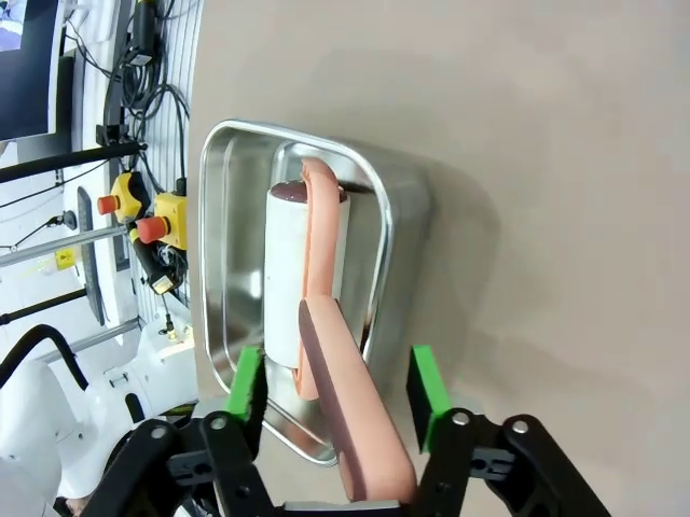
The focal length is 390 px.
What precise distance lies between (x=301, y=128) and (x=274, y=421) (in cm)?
18.7

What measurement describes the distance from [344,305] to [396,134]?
0.355 feet

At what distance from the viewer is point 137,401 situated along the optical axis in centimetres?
57.3

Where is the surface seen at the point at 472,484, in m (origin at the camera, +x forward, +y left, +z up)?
(0.215, -0.082, -0.140)

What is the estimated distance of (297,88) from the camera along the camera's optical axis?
224mm

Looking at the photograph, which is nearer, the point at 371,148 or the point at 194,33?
the point at 371,148

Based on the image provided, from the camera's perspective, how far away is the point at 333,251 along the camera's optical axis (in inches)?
6.62

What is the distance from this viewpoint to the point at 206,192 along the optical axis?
0.700 ft

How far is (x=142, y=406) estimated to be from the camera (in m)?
0.58

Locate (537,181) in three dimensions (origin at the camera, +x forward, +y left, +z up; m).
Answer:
(0.154, -0.084, 0.037)

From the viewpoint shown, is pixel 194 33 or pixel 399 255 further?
pixel 194 33

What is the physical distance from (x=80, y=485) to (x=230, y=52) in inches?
27.58

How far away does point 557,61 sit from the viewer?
0.433ft

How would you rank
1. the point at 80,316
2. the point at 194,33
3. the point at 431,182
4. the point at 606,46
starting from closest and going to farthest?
1. the point at 606,46
2. the point at 431,182
3. the point at 194,33
4. the point at 80,316

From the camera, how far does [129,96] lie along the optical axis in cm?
64.0

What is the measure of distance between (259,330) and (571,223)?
0.740ft

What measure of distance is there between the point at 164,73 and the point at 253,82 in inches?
18.34

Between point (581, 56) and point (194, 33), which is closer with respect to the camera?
point (581, 56)

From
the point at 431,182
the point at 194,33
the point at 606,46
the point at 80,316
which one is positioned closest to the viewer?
the point at 606,46

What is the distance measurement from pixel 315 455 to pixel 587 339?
0.17 metres

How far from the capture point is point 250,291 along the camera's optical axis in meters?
0.27

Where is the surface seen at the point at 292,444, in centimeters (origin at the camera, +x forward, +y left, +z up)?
(22.4, 3.3, -11.1)

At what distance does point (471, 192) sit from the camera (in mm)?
175
